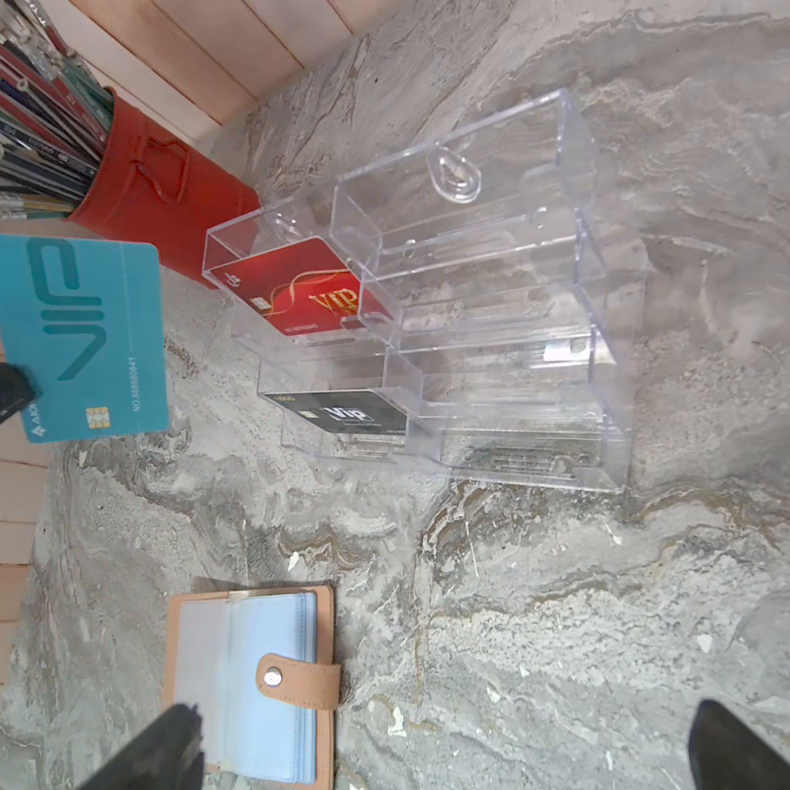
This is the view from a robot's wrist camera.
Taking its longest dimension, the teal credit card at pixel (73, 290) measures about 8.0 centimetres.
